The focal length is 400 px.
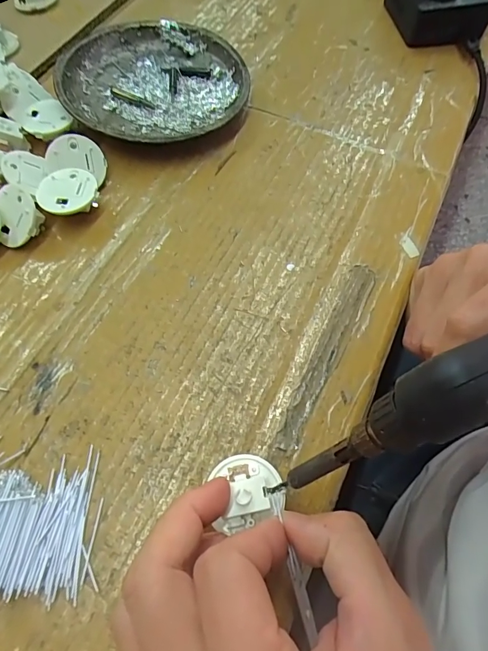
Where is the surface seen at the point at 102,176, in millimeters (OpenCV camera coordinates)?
(-99, -104, 283)

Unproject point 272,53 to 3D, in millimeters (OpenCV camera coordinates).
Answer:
(26, -246, 366)

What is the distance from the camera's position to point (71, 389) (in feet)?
0.734

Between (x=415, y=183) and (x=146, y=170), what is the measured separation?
19.7cm

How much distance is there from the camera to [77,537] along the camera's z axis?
18.9cm

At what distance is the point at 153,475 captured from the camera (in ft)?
0.669

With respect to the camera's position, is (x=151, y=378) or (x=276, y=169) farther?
(x=276, y=169)

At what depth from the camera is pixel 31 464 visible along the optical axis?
20.5cm

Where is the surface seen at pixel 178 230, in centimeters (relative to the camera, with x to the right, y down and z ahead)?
(-4.4, -6.4, 27.3)

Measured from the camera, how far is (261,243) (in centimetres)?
26.9

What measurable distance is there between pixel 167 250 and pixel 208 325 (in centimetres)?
6.2

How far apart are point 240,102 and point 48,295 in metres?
0.199

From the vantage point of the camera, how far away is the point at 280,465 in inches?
8.15

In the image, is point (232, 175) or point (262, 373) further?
point (232, 175)

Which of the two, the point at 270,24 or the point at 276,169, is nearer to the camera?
the point at 276,169

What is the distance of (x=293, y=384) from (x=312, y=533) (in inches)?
3.20

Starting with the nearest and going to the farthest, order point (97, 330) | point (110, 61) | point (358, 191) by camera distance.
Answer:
1. point (97, 330)
2. point (358, 191)
3. point (110, 61)

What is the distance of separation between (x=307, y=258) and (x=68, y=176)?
170 mm

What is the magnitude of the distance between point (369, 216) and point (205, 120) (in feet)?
0.491

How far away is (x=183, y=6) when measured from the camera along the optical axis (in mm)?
443

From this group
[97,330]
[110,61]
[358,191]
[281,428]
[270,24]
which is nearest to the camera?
[281,428]

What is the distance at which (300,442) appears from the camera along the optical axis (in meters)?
0.212

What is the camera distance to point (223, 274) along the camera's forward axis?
25.7 centimetres
